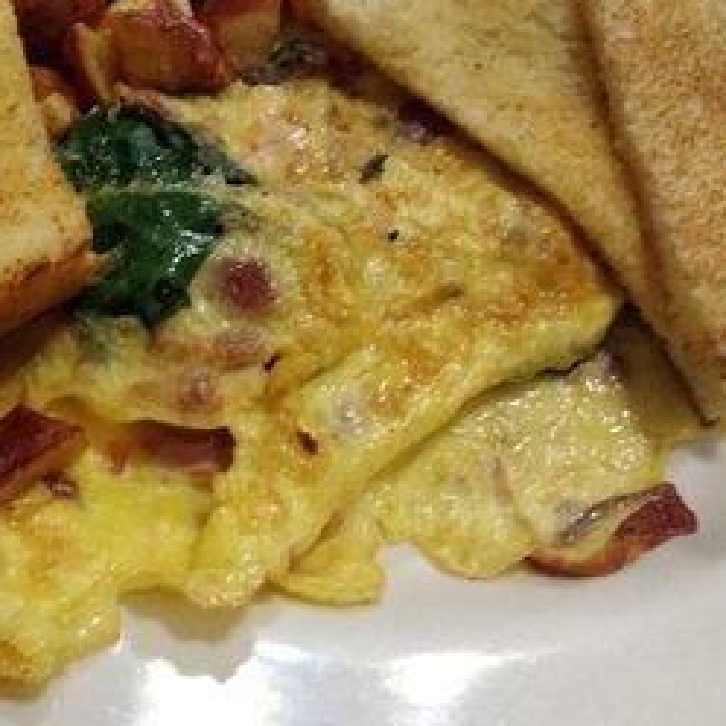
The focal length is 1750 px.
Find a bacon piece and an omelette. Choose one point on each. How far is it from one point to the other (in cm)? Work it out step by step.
Bacon piece: at (625, 537), depth ≈ 29.1 cm
Omelette: at (319, 400), depth ≈ 30.1 cm
Offset in the image plane ≈ 5.4 cm
Depth offset = 30.1 - 29.1 = 1.0 cm
Distance = sqrt(offset in the image plane^2 + depth offset^2) = sqrt(5.4^2 + 1.0^2) = 5.5 cm
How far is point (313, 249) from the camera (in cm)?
31.4
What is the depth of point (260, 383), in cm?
30.2
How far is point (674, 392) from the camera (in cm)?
31.6
